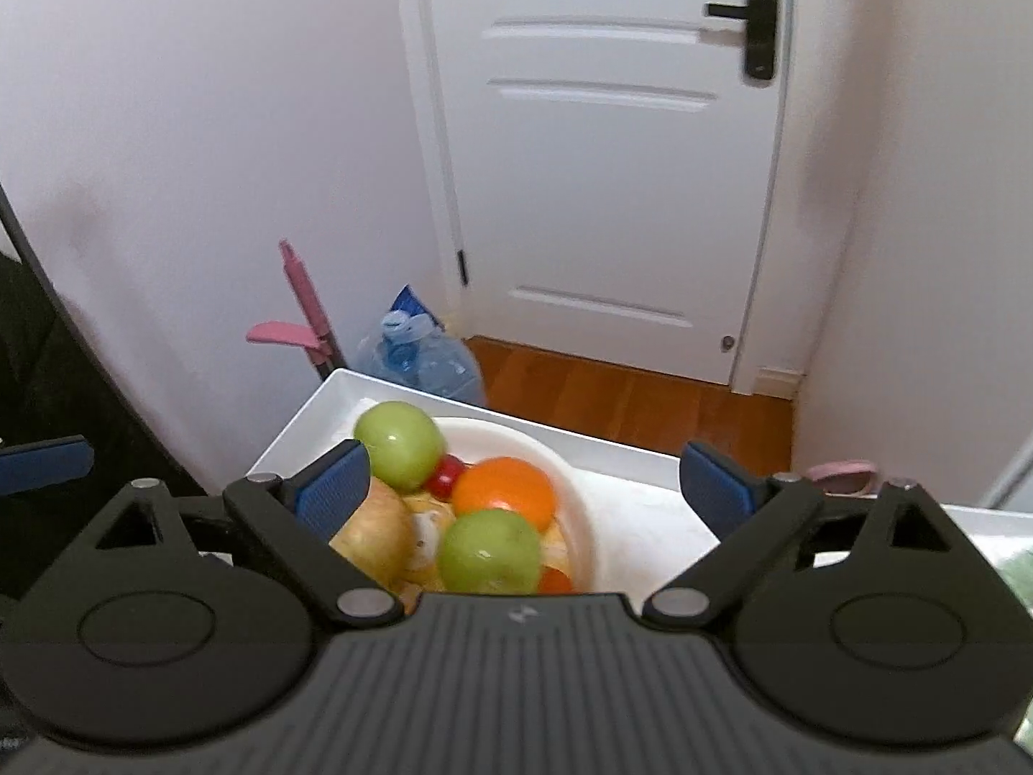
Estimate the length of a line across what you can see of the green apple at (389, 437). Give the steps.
Physical span ≈ 5.5 cm
Opposite edges: (359, 417), (436, 469)
Span in the image = √((436 - 359)² + (469 - 417)²) = 93 px
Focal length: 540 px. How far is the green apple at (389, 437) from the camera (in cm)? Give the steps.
Distance from the camera = focal length · physical span / span in the image = 540 · 5.5 / 93 = 31.9 cm
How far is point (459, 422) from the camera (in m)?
0.347
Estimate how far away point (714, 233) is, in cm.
111.9
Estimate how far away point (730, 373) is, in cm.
134.4
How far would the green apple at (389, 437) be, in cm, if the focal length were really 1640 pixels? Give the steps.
Distance from the camera = focal length · physical span / span in the image = 1640 · 5.5 / 93 = 97.0 cm
